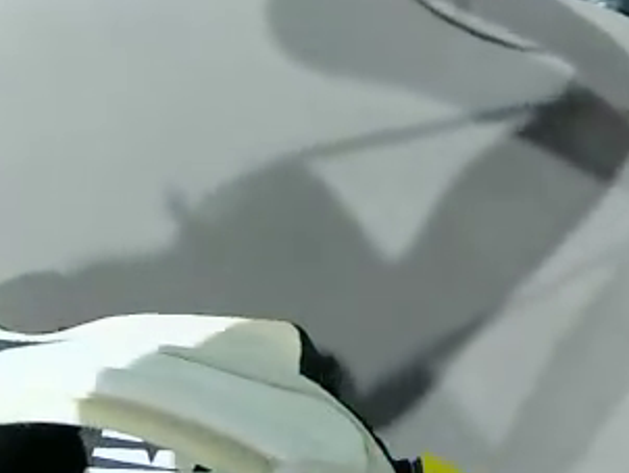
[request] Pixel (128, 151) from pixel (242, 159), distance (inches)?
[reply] 3.5
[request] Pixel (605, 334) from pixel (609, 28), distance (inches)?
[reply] 15.1
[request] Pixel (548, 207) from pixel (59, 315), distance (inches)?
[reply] 15.8
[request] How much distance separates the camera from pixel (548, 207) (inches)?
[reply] 13.6
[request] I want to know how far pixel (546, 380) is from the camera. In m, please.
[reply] 0.315
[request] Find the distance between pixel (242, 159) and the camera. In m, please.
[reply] 0.313
